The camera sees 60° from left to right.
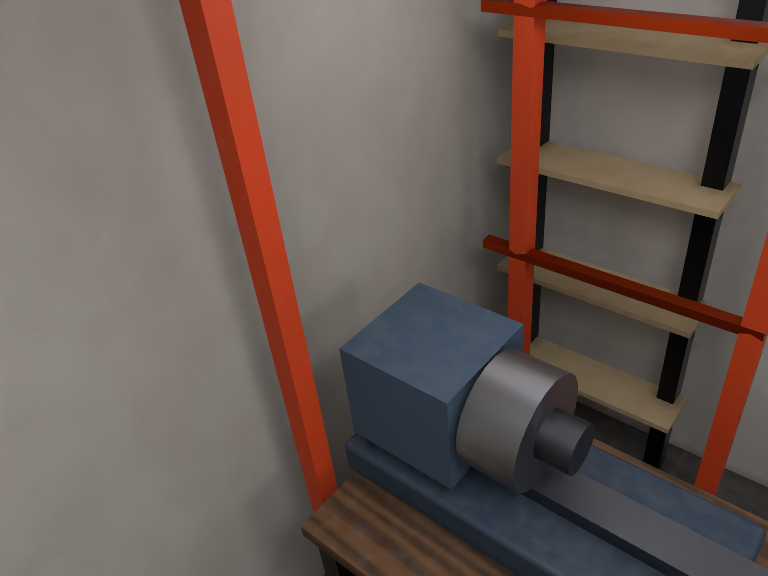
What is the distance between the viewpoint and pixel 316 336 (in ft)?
6.18

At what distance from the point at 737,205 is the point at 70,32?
1828 millimetres

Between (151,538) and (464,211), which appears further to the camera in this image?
(464,211)

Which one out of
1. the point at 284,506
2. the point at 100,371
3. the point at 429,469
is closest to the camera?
the point at 100,371

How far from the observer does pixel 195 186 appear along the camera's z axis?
1.40m

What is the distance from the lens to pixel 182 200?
1388mm

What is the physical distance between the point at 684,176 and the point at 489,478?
3.457ft

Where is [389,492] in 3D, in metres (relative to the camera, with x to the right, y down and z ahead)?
(0.014, 0.509, 1.667)

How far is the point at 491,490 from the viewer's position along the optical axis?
154.4 cm

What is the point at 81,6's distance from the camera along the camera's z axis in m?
1.11

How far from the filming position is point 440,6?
1832 millimetres

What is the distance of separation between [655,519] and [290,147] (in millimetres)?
1147

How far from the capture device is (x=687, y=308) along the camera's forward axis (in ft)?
6.03

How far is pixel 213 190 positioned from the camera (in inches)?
56.72

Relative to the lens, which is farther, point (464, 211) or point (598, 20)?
point (464, 211)

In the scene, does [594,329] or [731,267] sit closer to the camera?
[731,267]

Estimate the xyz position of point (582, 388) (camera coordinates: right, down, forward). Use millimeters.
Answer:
(729, 369, 2458)

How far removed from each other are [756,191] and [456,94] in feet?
3.02

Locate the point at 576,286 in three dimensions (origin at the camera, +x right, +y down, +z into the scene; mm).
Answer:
(647, -5, 2251)

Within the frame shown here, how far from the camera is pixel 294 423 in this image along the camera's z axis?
66.98 inches

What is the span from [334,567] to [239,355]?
1.923 feet

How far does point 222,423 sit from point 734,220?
1613 mm

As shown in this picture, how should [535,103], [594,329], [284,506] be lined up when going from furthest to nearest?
1. [594,329]
2. [284,506]
3. [535,103]
